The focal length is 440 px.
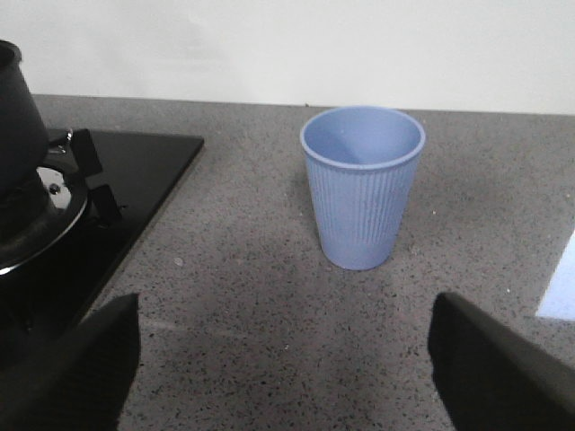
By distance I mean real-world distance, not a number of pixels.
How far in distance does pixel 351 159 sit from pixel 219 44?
11.49 inches

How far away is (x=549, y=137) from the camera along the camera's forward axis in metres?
0.465

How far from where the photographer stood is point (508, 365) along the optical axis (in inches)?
3.10

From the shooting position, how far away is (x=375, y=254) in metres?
0.327

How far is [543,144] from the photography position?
0.458 metres

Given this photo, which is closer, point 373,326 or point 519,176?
point 373,326

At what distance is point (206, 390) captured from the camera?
274 millimetres

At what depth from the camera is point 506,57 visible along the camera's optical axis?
475mm

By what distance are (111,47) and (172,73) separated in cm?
8.1

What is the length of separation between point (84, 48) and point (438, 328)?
60.5 cm

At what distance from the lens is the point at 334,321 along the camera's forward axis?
1.002 feet

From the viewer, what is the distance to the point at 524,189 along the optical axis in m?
0.406

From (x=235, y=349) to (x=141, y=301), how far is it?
0.087 meters

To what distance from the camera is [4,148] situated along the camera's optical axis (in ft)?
1.061

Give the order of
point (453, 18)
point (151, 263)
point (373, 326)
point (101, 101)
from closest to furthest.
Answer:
1. point (373, 326)
2. point (151, 263)
3. point (453, 18)
4. point (101, 101)

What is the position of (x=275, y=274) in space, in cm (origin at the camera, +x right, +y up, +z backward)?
(-1.2, -5.3, -34.3)

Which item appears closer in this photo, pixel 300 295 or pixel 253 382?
pixel 253 382

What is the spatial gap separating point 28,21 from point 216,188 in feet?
1.194

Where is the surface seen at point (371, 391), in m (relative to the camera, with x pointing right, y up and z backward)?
(0.048, -0.112, -0.266)

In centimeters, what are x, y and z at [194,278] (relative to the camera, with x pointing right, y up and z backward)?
(-7.6, -5.7, -34.5)

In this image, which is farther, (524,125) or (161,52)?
(161,52)

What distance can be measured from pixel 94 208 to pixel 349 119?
0.250m

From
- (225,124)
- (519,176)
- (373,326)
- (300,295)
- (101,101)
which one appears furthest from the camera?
(101,101)
